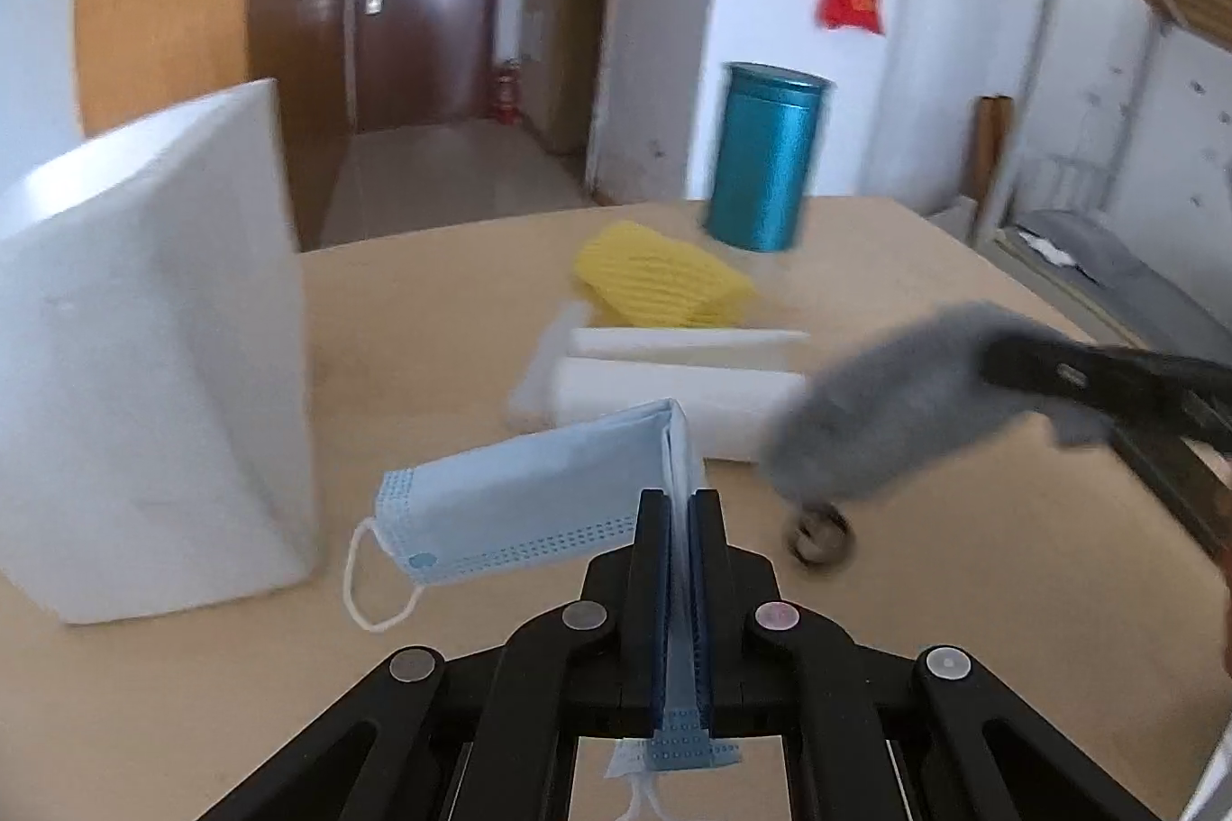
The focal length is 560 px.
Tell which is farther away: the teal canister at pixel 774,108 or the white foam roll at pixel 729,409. the teal canister
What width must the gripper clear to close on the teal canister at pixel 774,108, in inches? about 2.8 inches
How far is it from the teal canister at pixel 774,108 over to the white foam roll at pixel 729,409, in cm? about 25.0 centimeters
